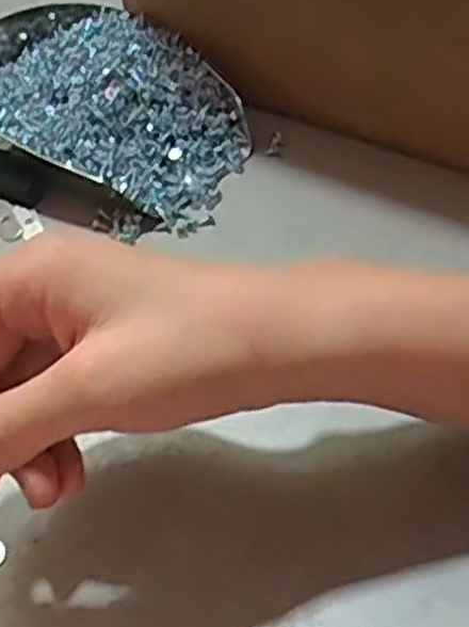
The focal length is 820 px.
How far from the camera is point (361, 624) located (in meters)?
0.289

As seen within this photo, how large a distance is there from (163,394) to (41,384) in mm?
36

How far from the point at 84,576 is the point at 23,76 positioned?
0.974ft

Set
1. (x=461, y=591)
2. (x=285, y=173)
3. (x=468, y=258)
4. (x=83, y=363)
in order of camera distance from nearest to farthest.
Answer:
(x=83, y=363)
(x=461, y=591)
(x=468, y=258)
(x=285, y=173)

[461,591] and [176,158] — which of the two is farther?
[176,158]

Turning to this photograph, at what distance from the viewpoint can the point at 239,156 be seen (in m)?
0.462

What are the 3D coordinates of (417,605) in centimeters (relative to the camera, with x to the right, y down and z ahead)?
(6.3, 10.0, 29.2)

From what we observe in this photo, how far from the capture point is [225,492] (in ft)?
1.077

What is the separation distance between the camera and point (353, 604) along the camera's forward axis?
0.964 ft

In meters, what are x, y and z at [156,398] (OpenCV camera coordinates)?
(-0.023, 0.025, 0.246)

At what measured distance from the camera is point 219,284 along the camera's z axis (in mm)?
262

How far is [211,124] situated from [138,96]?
4.5cm

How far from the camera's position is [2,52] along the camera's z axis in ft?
1.679

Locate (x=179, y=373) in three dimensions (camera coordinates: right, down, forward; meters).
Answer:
(-0.016, 0.018, 0.246)

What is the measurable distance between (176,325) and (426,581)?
132 mm

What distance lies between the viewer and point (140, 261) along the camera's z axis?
0.265 meters

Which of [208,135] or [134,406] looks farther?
[208,135]

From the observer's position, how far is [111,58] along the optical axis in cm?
46.8

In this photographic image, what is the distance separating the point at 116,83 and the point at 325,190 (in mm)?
135

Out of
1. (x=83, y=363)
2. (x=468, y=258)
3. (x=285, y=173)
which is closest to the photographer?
(x=83, y=363)

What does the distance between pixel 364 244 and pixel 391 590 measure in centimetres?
18.0

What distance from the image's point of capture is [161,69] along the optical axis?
0.467 m

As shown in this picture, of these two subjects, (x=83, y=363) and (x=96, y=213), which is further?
(x=96, y=213)
